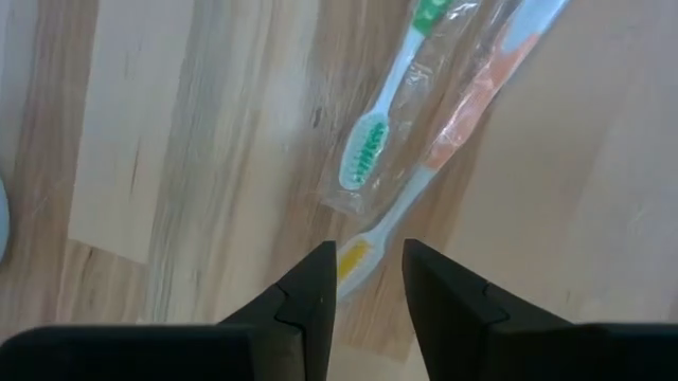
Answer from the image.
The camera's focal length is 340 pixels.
Looking through the wrist camera, the vertical separation between the gripper's forward line and the toothbrush at (368,137) is 2.9 cm up.
Measured along the approach axis, the fingertips are short of the toothbrush at (368,137) by 4.6 cm.
